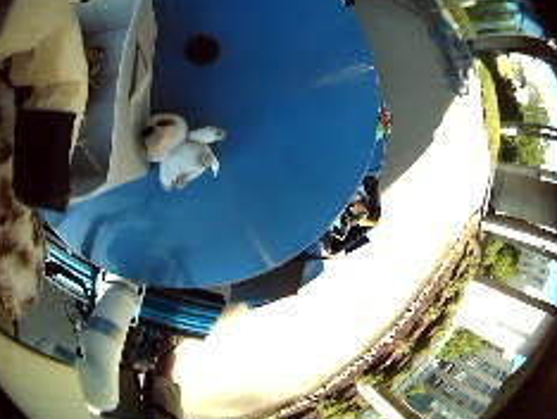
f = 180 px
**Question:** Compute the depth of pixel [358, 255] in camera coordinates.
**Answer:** About 1.841m.

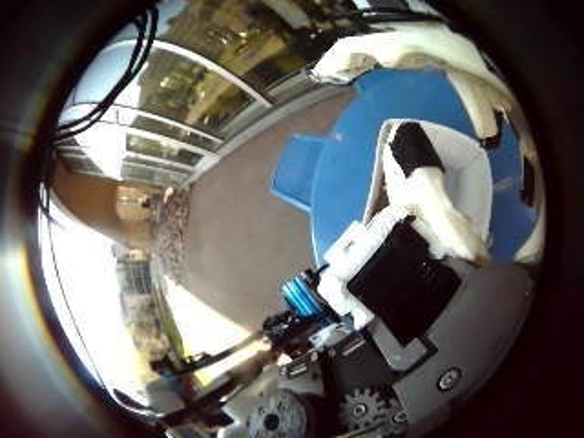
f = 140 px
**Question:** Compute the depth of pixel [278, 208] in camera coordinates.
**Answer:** About 1.547m.

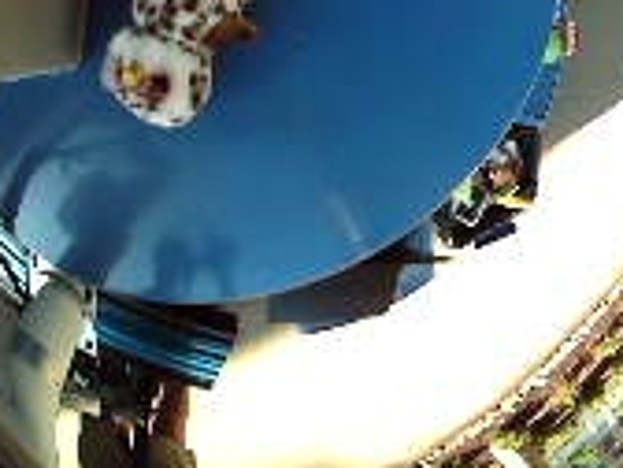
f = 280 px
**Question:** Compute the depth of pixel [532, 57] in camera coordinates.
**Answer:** About 0.263m.

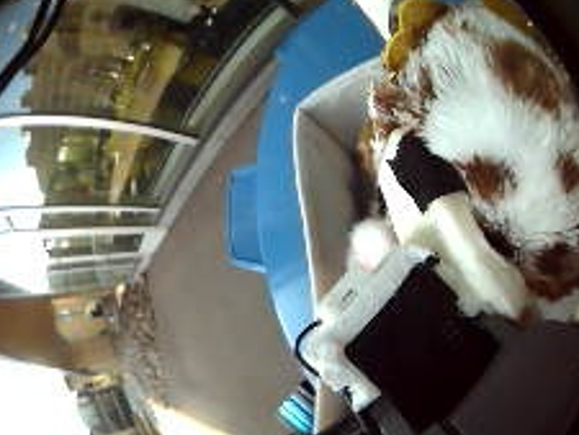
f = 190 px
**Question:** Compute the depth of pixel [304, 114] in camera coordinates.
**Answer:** About 0.160m.

